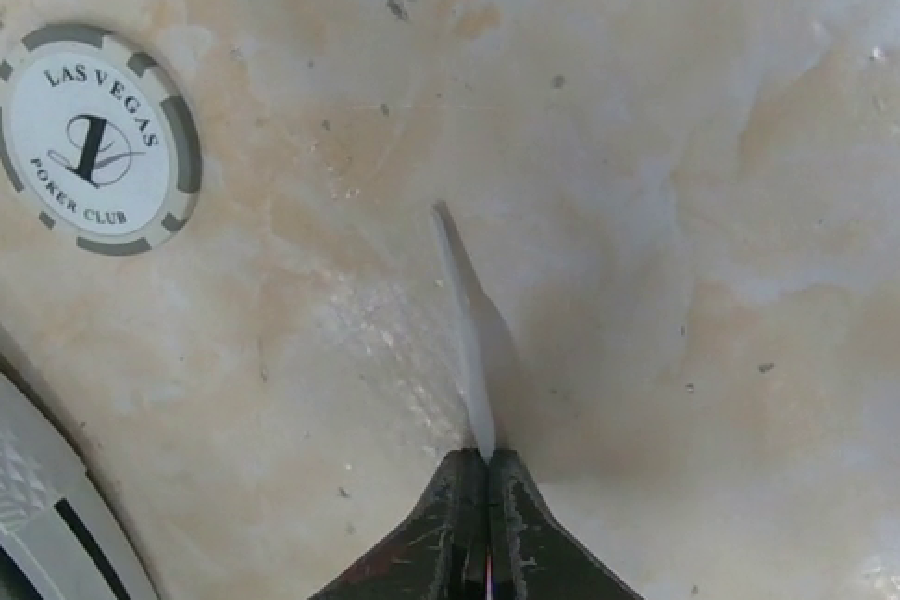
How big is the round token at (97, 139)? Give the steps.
Actual size ≈ 4.1 cm
Edge pixels: (22, 39), (170, 236)
Size in pixels = √((170 - 22)² + (236 - 39)²) = 246 px
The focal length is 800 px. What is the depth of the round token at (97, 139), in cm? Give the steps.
Depth = focal length × actual size / size in pixels = 800 × 4.1 / 246 = 13.3 cm
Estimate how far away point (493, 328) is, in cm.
14.1
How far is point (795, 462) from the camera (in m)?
0.14
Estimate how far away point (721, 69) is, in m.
0.12
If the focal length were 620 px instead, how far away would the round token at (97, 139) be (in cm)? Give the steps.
Depth = focal length × actual size / size in pixels = 620 × 4.1 / 246 = 10.3 cm
